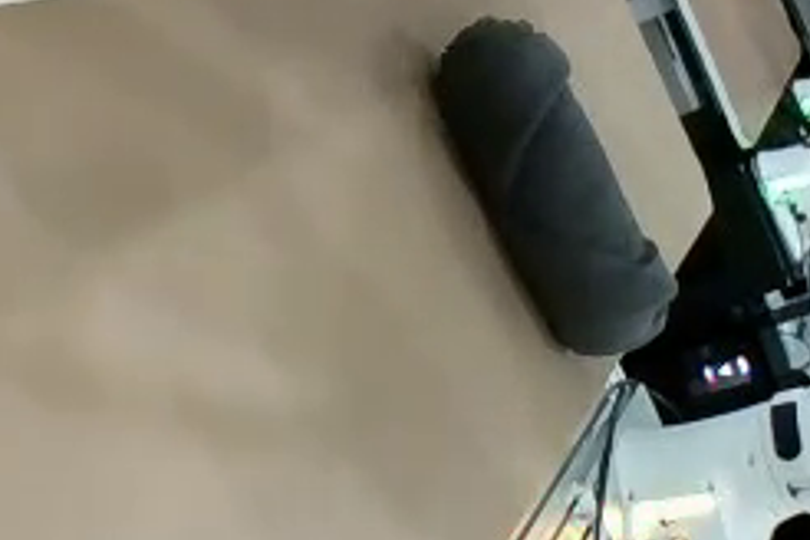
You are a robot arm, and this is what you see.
**Question:** In the real world, how wide is the dark grey towel near (600, 284)?
a. 0.111 metres
b. 0.077 metres
**Answer:** b.

**Question:** How long is the dark grey towel near (600, 284) in actual size?
a. 0.048 metres
b. 0.078 metres
c. 0.210 metres
d. 0.128 metres
**Answer:** c.

